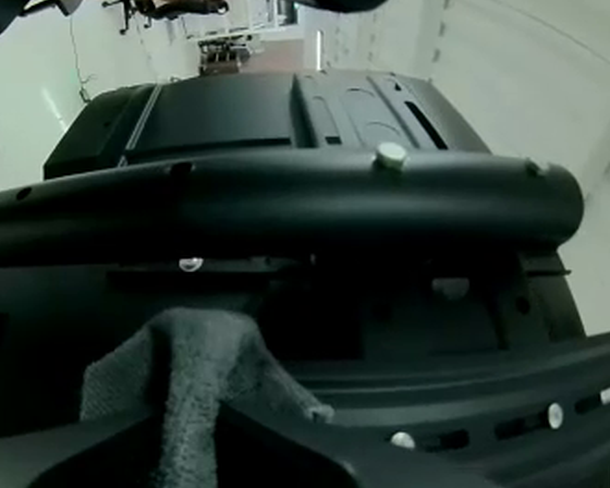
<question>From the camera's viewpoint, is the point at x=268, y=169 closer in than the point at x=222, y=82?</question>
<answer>Yes.</answer>
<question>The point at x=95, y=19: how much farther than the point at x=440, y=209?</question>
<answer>Around 1544 millimetres.</answer>
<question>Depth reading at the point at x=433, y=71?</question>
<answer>Around 2415 millimetres.</answer>
